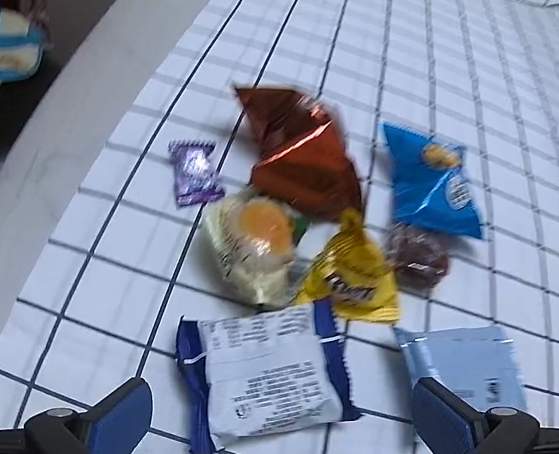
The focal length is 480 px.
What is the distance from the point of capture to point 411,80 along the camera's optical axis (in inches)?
16.22

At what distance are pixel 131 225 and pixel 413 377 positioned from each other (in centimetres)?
17.4

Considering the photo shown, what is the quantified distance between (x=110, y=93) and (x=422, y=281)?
0.805 feet

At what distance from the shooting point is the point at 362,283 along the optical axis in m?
0.24

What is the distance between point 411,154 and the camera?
1.018ft

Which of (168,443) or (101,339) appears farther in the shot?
(101,339)

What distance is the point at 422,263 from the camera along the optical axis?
0.876 feet

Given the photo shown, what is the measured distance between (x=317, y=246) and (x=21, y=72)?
70.4 centimetres

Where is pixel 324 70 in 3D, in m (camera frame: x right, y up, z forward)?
(0.037, 0.132, 0.389)

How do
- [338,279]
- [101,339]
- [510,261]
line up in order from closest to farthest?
[101,339], [338,279], [510,261]

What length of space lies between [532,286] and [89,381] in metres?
0.29

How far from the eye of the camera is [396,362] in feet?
0.82

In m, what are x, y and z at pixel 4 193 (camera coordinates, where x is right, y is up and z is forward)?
(-0.165, 0.023, 0.258)

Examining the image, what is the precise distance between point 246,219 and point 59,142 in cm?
14.3

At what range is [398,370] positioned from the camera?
247 mm

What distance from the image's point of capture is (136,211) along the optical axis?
0.27 m

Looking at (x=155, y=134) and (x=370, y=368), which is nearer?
(x=370, y=368)

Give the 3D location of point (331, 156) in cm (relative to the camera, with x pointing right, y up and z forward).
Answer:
(2.8, 3.9, 26.4)

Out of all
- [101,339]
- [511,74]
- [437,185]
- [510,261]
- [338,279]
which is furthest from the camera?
[511,74]

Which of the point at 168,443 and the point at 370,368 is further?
the point at 370,368

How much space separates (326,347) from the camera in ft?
0.77

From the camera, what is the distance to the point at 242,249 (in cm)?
23.5

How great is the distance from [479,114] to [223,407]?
13.59 inches
